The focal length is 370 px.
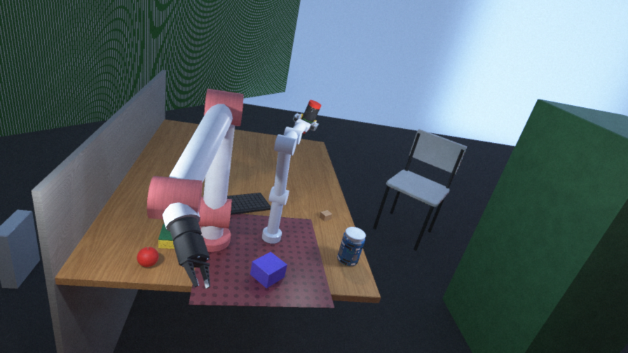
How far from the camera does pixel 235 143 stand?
2.183 m

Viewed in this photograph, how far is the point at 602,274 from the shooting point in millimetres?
1650

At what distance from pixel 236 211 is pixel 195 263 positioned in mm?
723

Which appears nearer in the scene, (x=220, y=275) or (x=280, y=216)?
(x=220, y=275)

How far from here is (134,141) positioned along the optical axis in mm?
1715

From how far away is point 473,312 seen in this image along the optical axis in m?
2.273

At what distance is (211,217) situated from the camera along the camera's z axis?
1269mm

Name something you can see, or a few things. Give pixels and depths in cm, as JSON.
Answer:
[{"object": "box", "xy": [268, 270], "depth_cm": 121.2}, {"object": "bottle", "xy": [310, 113], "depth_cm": 164.7}, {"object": "jar", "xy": [351, 246], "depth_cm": 135.8}]

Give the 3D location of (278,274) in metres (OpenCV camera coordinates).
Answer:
(-0.117, 0.326, 1.239)

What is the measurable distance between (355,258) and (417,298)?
1.414 meters

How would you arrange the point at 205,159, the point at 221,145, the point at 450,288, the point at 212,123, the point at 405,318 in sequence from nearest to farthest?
the point at 205,159, the point at 212,123, the point at 221,145, the point at 405,318, the point at 450,288

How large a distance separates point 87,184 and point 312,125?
0.879 m

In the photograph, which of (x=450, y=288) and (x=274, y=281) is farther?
(x=450, y=288)

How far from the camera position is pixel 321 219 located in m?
1.649

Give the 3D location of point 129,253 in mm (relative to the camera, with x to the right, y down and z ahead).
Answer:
(-608, 255, 1233)

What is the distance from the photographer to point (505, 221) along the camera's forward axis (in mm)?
2097

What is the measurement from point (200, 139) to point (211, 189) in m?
0.273

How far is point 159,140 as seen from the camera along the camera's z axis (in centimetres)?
202.5
